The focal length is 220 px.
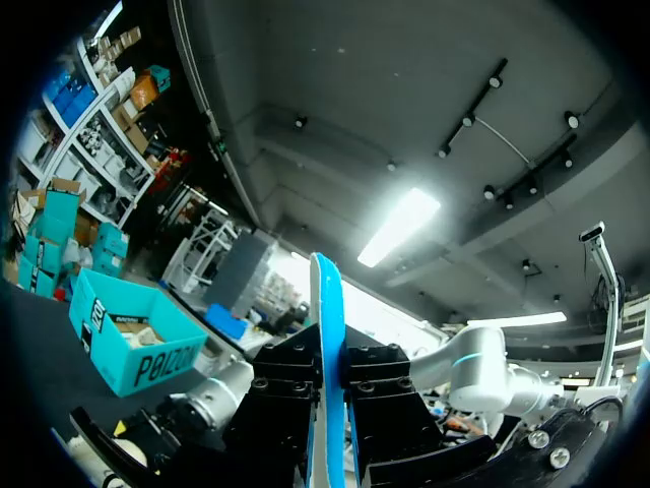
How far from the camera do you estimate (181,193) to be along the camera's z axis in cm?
333.4

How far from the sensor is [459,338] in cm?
35.1

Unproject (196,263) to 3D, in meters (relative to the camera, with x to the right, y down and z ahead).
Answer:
(-2.540, 0.267, 3.497)

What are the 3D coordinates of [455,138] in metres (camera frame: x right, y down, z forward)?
(1.165, -1.035, 1.562)

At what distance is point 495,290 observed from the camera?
116.76 inches

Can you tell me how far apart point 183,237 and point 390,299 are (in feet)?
15.38

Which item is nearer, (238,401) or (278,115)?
(238,401)

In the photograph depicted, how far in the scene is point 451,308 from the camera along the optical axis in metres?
4.50

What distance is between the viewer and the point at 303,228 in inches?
208.12

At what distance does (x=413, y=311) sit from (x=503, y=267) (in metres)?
2.47

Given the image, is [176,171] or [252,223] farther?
[252,223]

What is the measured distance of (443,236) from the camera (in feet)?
8.82

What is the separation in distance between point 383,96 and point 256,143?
2179 millimetres

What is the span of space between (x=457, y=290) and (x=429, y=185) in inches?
99.04

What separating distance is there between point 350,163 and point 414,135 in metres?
1.01

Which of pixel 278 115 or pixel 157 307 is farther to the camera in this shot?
pixel 278 115

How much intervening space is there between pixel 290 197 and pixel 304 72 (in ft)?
8.97

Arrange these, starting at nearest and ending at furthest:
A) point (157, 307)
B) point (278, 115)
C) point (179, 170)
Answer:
1. point (157, 307)
2. point (278, 115)
3. point (179, 170)

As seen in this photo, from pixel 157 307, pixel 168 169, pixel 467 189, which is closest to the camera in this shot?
pixel 157 307

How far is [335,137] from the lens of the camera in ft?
7.81

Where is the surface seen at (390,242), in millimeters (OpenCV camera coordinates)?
(822, -99, 2877)

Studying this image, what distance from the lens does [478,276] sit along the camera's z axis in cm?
293.8

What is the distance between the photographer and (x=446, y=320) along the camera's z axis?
178.41 inches
